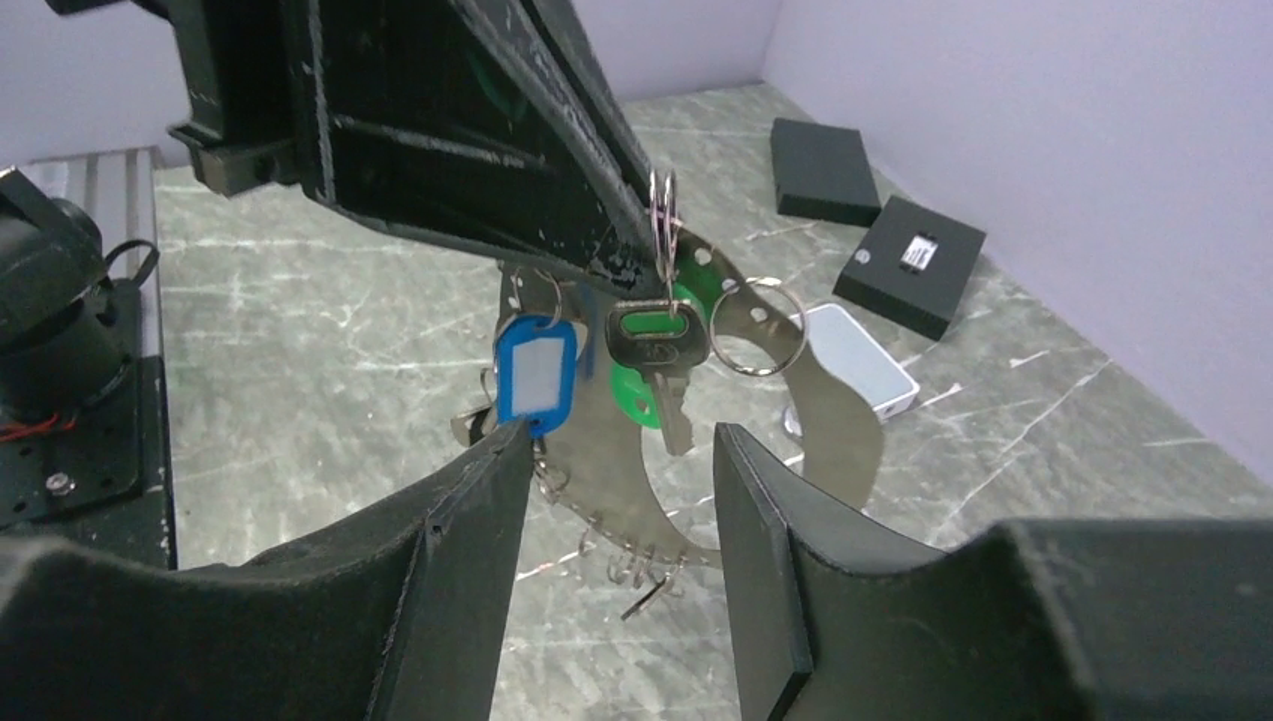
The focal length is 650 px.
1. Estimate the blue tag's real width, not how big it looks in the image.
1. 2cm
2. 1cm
1
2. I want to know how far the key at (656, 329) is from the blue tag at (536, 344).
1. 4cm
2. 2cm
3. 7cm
1
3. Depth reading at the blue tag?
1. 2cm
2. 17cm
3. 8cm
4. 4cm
2
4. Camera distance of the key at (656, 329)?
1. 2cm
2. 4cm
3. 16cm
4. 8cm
3
